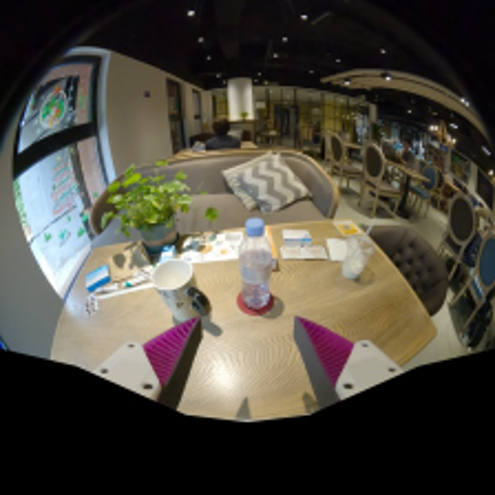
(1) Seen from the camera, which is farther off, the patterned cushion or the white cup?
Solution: The patterned cushion is further.
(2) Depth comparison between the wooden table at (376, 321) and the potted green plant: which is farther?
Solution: I think the potted green plant.
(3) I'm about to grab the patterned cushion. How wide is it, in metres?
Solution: About 0.423 m across.
